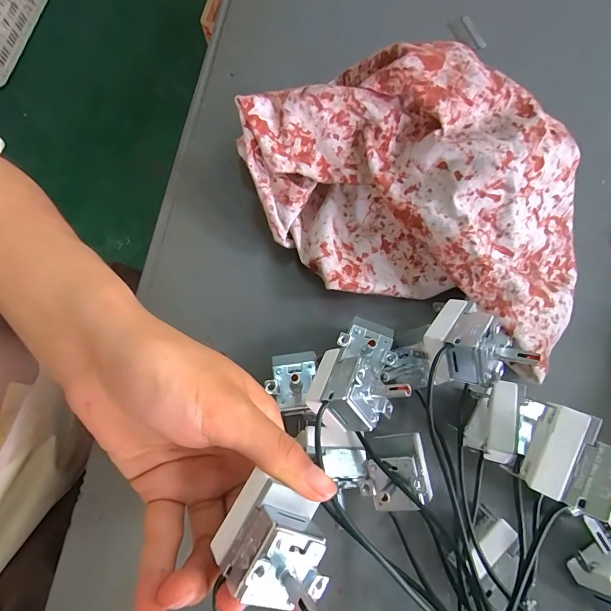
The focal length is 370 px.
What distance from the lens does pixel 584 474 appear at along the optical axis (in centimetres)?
13.9

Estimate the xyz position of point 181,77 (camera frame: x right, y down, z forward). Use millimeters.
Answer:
(-541, -994, 1596)

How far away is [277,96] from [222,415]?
20.3cm

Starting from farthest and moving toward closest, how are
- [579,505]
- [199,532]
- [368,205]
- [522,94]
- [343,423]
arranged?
[368,205], [522,94], [343,423], [199,532], [579,505]

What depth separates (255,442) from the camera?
14.3 centimetres

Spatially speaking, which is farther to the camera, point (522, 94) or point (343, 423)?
point (522, 94)

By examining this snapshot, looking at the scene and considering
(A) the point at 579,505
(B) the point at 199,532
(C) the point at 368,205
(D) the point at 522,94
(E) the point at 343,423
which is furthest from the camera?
(C) the point at 368,205

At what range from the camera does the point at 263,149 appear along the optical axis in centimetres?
24.1

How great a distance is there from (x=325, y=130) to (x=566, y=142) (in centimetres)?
14.2

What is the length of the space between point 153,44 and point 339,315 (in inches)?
71.82

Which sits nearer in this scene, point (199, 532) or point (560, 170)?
point (199, 532)

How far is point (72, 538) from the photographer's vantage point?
225 mm

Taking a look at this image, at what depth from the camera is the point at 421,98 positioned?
212mm

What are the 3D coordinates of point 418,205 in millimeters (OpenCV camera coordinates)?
(70, -62, 227)

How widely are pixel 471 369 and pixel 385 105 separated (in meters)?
0.163

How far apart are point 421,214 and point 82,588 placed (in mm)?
304

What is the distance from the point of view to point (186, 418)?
14.1cm

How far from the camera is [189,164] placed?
302 millimetres

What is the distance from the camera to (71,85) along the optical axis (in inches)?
62.42

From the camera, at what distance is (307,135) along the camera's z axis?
24.2 centimetres

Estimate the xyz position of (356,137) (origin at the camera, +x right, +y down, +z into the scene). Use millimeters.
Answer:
(33, -111, 242)

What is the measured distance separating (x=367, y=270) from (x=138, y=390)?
16.5 centimetres

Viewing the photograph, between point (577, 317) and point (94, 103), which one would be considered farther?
point (94, 103)
